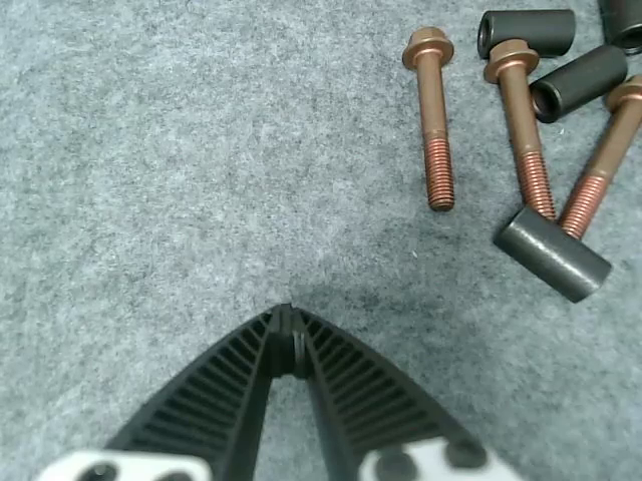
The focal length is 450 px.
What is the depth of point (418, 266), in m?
0.167
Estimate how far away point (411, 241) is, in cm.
17.0
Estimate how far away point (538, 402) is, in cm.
15.1
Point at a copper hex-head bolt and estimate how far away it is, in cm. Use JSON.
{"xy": [428, 50], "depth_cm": 18.4}
